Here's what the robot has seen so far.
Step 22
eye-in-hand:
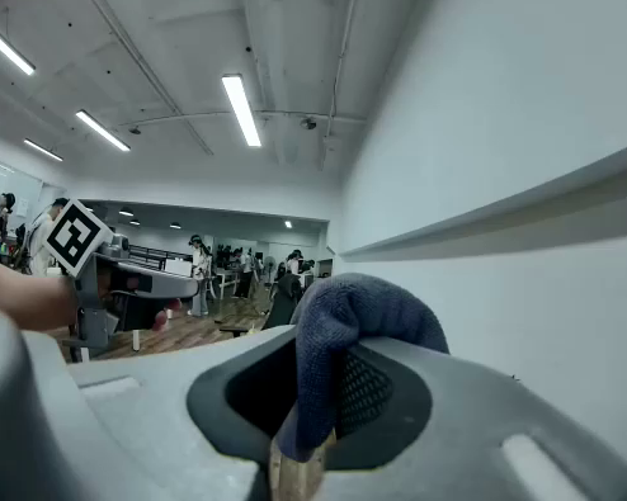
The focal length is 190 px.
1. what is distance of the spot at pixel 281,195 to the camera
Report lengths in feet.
11
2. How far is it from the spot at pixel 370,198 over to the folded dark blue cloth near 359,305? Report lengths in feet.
6
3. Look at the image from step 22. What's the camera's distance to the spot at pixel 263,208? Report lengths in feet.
11
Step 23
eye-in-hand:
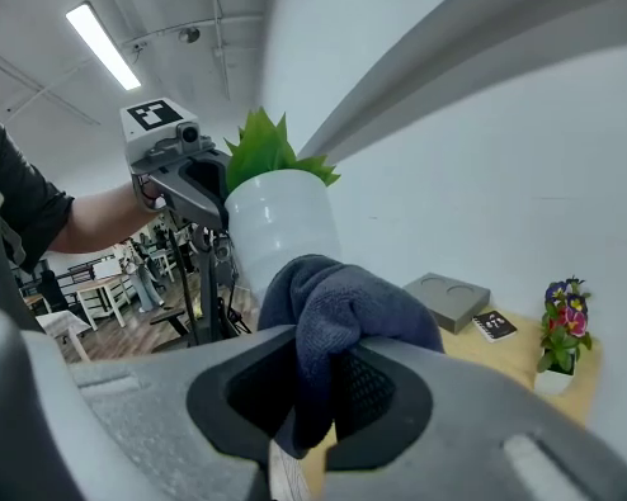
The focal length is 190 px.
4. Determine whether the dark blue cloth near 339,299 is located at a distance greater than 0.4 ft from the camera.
No
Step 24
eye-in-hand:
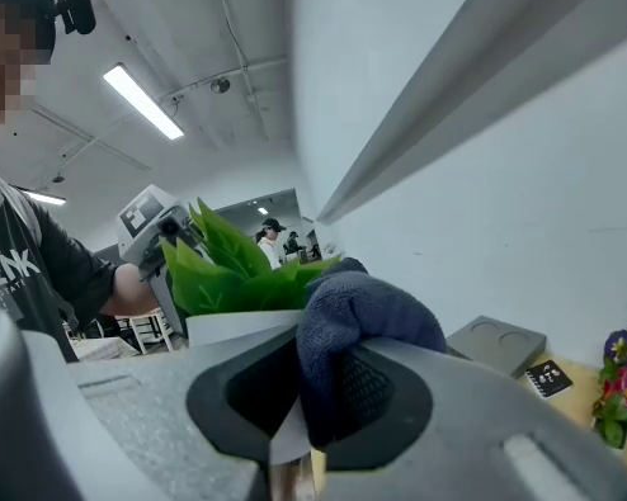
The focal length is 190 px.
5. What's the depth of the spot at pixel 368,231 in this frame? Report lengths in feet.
4
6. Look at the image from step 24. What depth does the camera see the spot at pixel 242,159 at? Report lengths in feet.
9
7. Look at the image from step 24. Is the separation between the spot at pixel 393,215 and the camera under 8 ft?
Yes
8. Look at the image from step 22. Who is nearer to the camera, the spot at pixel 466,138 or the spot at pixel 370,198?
spot at pixel 466,138
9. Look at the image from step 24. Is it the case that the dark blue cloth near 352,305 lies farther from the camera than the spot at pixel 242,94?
No
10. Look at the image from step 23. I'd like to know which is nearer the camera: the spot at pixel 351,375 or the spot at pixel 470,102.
spot at pixel 351,375
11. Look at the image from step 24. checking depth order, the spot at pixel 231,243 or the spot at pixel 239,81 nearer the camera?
spot at pixel 231,243
